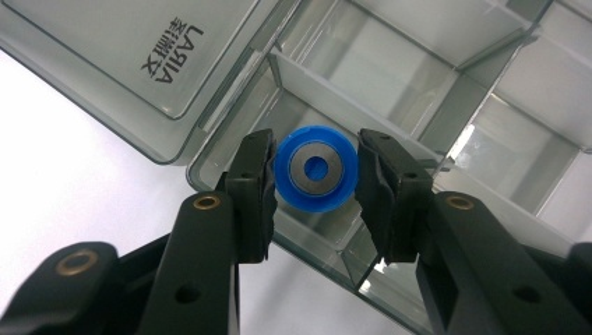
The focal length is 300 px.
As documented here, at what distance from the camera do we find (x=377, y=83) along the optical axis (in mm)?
134

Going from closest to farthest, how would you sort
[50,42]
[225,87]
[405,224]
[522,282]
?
[522,282] → [405,224] → [225,87] → [50,42]

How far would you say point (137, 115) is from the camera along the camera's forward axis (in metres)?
0.119

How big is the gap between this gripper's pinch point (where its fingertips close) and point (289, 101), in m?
0.037

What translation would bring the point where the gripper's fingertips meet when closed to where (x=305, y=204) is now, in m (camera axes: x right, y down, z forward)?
(-0.002, 0.017, -0.009)

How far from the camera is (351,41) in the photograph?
0.439 feet

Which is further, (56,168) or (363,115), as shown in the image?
(56,168)

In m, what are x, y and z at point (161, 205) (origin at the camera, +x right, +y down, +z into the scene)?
(-0.061, 0.017, 0.137)

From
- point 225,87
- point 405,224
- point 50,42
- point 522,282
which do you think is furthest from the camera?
point 50,42

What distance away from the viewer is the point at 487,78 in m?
0.099

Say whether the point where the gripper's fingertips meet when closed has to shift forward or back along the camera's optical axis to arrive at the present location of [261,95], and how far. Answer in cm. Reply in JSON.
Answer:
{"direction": "forward", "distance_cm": 2.6}

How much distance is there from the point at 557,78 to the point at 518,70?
12 mm

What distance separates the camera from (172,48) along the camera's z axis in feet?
0.391

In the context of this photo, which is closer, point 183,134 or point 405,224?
point 405,224

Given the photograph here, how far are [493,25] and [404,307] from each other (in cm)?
10.1

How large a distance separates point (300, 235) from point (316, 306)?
0.033 metres

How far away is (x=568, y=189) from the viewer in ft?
0.435

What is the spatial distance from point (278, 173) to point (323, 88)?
0.102 feet

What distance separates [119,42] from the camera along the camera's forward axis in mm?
125

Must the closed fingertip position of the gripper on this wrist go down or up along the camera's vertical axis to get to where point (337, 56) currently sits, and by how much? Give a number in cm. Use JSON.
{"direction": "up", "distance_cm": 4.5}

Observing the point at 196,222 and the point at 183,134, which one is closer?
the point at 196,222

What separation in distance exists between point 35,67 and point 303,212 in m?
0.135

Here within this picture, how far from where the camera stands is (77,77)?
0.128 metres

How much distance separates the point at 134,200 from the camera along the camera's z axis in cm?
13.7

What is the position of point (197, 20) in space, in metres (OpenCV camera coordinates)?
(-0.039, -0.058, 0.119)

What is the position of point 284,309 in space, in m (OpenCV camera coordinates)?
(-0.005, 0.064, 0.136)

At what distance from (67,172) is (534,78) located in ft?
0.647
